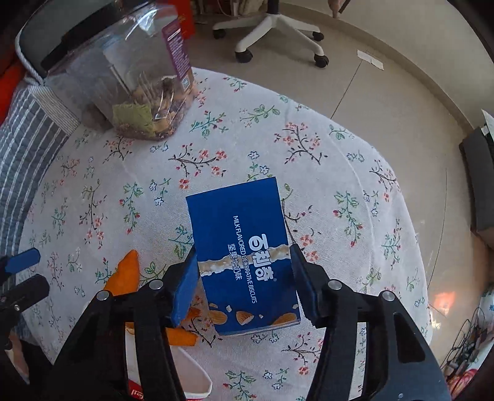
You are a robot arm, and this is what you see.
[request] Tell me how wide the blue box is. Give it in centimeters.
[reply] My estimate is 5.1cm.
